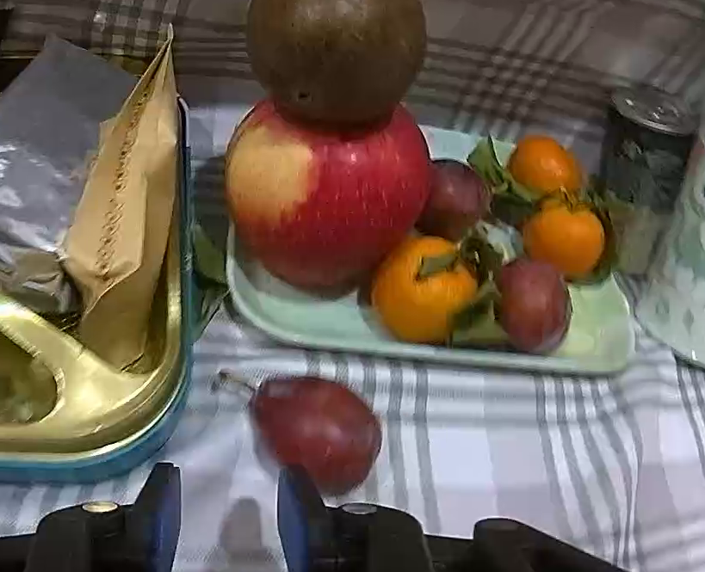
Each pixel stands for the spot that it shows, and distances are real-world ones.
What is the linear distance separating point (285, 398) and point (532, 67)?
21.6cm

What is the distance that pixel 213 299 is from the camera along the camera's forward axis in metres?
0.23

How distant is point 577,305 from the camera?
0.29 m

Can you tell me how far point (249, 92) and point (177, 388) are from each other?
17.3 cm

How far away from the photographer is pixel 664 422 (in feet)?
0.87

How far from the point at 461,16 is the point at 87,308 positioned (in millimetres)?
210

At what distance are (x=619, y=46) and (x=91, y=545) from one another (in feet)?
1.06

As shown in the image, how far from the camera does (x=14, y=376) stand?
17.0cm

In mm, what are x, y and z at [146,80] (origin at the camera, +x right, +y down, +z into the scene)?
(-72, -76, 217)

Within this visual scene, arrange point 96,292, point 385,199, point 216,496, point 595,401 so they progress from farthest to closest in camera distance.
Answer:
point 595,401 > point 385,199 > point 216,496 > point 96,292

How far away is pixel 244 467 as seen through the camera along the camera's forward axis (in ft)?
0.67

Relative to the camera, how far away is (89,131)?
217 millimetres

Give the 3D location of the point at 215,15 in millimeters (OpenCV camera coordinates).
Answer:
(-58, -124, 270)

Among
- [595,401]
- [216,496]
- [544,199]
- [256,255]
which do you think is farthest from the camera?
[544,199]

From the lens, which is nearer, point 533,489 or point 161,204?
point 161,204

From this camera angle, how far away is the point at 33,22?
26.3 centimetres

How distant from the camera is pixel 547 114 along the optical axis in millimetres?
333

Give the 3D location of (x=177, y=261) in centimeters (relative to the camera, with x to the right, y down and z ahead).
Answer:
(-5.9, -0.8, 21.1)

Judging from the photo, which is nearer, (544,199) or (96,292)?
(96,292)

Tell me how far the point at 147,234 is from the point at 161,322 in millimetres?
29

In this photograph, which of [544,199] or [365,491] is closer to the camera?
[365,491]

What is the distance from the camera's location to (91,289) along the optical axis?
0.17 m

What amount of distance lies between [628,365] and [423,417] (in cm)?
11.1
